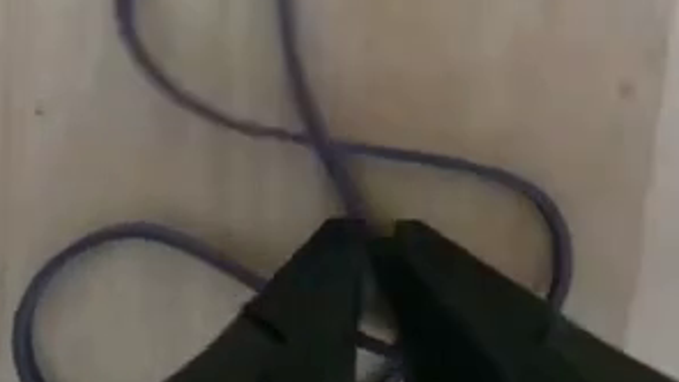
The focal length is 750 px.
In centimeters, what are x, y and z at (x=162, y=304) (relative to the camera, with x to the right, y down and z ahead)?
(-1.9, 1.2, 8.2)

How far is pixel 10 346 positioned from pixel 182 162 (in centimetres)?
3.0

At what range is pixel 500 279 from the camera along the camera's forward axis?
8.4 cm

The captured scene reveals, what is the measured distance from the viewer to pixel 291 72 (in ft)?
0.24

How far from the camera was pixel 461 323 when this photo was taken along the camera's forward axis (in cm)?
7.4

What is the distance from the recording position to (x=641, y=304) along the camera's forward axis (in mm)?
88

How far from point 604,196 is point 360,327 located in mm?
30

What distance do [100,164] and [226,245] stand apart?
0.02 m

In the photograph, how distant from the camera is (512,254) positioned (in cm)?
8.3

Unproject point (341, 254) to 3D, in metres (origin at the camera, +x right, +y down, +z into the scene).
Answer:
(0.000, 0.007, 0.081)

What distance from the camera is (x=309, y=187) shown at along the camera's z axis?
0.256ft

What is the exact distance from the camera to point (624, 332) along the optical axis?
0.09 m

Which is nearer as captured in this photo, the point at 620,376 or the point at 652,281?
the point at 620,376

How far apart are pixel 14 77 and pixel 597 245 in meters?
0.07

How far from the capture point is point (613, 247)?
0.09 meters

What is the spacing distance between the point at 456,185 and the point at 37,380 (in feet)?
0.17

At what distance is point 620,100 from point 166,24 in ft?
0.16

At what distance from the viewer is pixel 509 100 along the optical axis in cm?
7.8

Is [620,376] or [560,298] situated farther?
[560,298]

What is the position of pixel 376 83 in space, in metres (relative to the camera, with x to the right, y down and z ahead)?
(0.004, -0.011, 0.075)
